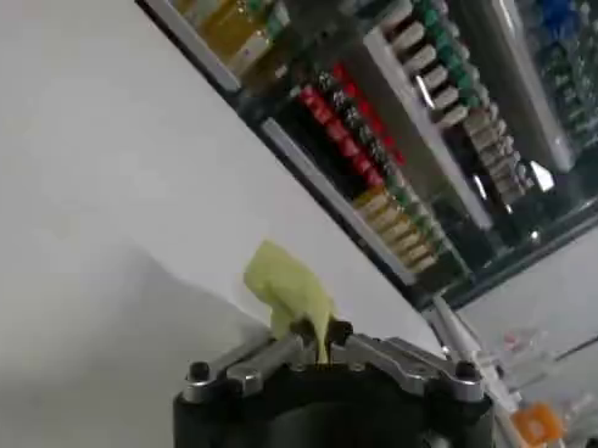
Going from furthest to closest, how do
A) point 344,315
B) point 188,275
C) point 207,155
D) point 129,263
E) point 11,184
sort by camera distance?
point 344,315 > point 207,155 > point 188,275 > point 129,263 > point 11,184

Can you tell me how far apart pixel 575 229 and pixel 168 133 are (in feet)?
8.858

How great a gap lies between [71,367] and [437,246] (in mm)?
1501

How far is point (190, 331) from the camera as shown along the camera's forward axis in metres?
0.233

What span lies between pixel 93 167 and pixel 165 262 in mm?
73

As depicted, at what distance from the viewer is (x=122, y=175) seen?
26.6cm

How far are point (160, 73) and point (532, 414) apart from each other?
1287mm

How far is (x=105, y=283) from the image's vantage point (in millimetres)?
200

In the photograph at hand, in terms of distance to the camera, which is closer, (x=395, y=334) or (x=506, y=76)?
(x=395, y=334)

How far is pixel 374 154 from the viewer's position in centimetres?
127.0

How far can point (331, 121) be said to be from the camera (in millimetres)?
1180

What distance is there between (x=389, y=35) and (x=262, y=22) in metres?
0.353

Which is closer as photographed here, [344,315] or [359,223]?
[344,315]

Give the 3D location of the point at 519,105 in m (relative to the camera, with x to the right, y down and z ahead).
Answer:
(0.778, -0.419, 1.423)

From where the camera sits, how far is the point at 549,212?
1416 millimetres

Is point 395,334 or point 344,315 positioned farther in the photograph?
point 395,334

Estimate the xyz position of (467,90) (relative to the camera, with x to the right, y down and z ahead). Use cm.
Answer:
(51.2, -40.7, 123.1)

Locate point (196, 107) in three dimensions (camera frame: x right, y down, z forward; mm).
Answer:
(-120, -136, 470)

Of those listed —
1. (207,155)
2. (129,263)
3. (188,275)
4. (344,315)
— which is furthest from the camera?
(344,315)

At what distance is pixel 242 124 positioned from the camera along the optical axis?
0.599 meters

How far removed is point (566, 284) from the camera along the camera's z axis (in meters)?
2.630

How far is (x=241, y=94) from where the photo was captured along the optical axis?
1.033 m

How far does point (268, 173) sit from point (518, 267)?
243.1 centimetres
